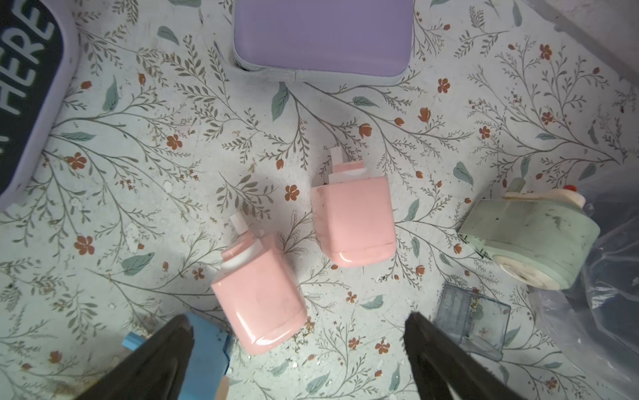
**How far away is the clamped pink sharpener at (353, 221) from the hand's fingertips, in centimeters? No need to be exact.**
Approximately 9cm.

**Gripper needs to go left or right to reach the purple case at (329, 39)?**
Right.

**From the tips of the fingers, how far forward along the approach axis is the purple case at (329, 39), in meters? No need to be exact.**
Approximately 0.17m.

